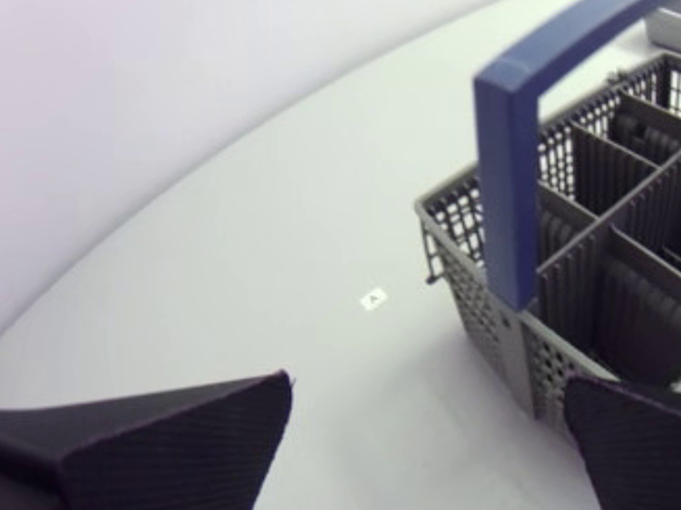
the spot at pixel <234, 446> range from camera ... 0.078 meters
the spot at pixel <654, 28> or the spot at pixel <307, 471> farther away ... The spot at pixel <654, 28>
sensor-to-spot at pixel <669, 419> distance ... 0.055 meters
